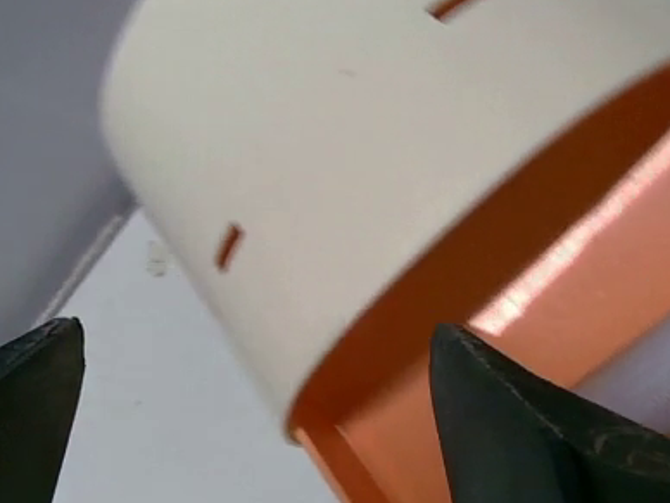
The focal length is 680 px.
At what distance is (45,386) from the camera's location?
0.408 ft

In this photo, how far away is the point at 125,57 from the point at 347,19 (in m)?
0.104

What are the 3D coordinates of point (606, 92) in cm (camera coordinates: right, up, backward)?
(7.5, 4.4, -19.4)

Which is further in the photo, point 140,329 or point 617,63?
point 140,329

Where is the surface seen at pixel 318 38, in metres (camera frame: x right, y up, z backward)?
(-0.006, 0.070, -0.226)

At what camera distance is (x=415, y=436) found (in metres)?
0.269

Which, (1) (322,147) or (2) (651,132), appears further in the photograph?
(2) (651,132)

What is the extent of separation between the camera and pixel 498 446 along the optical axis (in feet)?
0.346

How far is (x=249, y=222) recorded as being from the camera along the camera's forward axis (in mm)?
236

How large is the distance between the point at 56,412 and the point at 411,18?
6.22 inches

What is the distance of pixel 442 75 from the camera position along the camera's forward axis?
0.678ft

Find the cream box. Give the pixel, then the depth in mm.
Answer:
[344,99], 218 mm

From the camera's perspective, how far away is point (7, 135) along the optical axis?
1.595ft

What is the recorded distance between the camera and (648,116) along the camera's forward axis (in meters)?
0.240

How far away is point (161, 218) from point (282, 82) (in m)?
0.091

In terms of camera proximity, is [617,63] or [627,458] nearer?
[627,458]

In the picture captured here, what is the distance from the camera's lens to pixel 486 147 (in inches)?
7.70

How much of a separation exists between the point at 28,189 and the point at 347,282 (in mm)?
417
